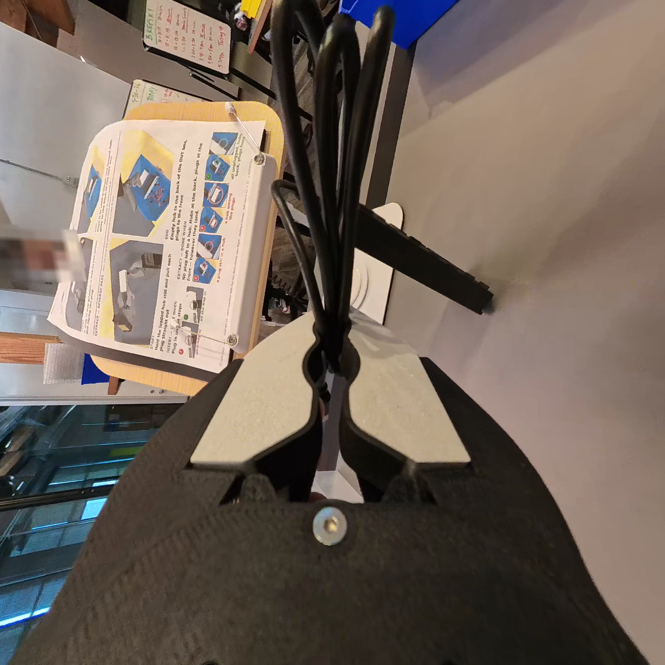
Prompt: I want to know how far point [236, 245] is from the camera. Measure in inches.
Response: 12.0 in.

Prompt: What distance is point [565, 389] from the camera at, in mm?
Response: 196 mm.

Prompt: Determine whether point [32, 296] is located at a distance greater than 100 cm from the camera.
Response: Yes.

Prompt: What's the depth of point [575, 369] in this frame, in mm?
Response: 193 mm.

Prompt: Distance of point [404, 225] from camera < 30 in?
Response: Yes.

